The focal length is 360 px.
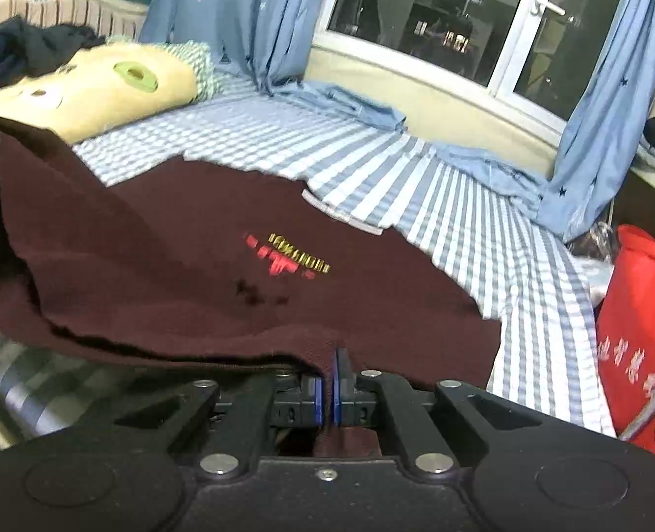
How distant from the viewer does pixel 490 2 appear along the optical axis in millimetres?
1142

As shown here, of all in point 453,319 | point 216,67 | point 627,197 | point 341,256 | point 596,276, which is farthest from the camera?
point 216,67

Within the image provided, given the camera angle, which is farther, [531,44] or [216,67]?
[216,67]

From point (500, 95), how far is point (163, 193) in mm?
1367

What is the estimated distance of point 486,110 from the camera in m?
1.277

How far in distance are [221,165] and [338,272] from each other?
13.83 inches

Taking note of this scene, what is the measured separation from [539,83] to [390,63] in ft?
2.103

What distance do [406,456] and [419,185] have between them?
3.199 feet

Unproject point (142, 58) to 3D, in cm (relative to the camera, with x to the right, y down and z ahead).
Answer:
(-53.4, -60.2, 83.9)

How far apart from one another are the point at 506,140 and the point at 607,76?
1.724ft

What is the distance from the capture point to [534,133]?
1.240 metres

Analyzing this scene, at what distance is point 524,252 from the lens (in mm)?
800

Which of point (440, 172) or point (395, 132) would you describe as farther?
point (395, 132)

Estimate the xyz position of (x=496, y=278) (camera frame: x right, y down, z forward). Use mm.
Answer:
(347, 25, 698)

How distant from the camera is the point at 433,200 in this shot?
918 millimetres

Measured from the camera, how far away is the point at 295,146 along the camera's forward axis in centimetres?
94.4

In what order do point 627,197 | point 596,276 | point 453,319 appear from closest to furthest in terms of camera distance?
point 453,319, point 596,276, point 627,197

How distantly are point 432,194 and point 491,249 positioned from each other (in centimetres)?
23.3

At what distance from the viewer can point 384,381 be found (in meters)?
0.096

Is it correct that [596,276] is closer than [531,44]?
Yes

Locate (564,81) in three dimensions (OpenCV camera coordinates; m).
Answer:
(0.983, -0.773, 1.149)

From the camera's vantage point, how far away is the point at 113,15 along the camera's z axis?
1.179 meters

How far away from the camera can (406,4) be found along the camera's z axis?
1.280m
